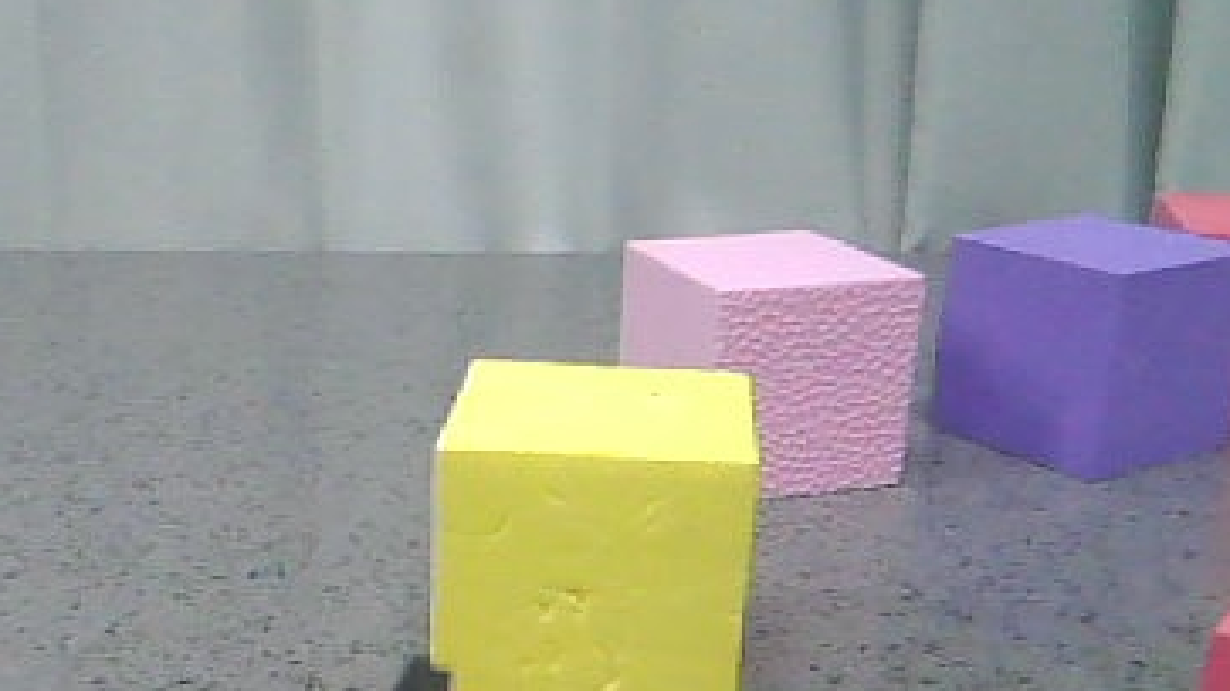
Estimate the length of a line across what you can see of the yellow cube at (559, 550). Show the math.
True size ≈ 6.0 cm
Opposite edges: (435, 540), (749, 566)
Size in the image = √((749 - 435)² + (566 - 540)²) = 315 px
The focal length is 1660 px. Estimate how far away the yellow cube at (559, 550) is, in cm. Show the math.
Distance = focal length × true size / size in the image = 1660 × 6.0 / 315 = 31.6 cm
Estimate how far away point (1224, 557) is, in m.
0.421
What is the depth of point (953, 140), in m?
0.735
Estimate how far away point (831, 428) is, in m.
0.457
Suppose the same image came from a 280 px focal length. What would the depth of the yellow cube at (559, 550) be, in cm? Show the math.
Distance = focal length × true size / size in the image = 280 × 6.0 / 315 = 5.3 cm
